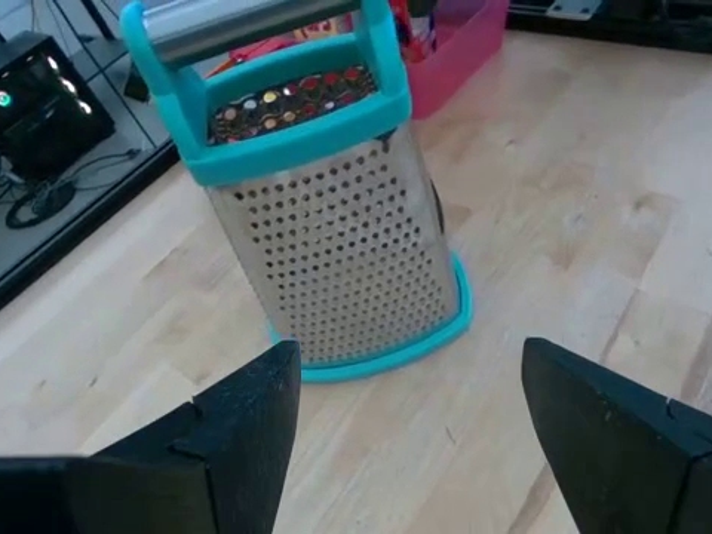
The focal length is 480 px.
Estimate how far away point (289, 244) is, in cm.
25.3
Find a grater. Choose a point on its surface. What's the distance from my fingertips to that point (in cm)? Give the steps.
Where the fingertips would meet: pixel (409, 356), depth ≈ 11.0 cm
Grater: pixel (292, 135), depth ≈ 21.0 cm
Ahead = object depth − fingertip depth = 21.0 − 11.0 = 10.0 cm
Right of the fingertips ≈ -4.1 cm
Down from the fingertips ≈ -7.9 cm
Straight-line distance = √(ahead² + right² + down²) = √(10.0² + (-4.1)² + (-7.9)²) = 13.4 cm
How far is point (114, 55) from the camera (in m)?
2.573
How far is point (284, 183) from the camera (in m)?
0.225
